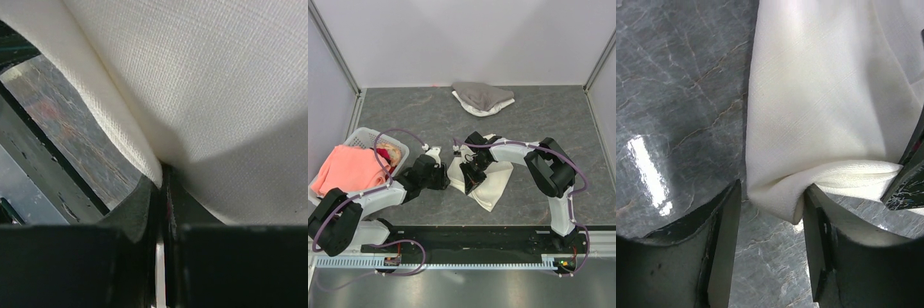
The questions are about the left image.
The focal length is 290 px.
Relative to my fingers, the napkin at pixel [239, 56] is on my right.
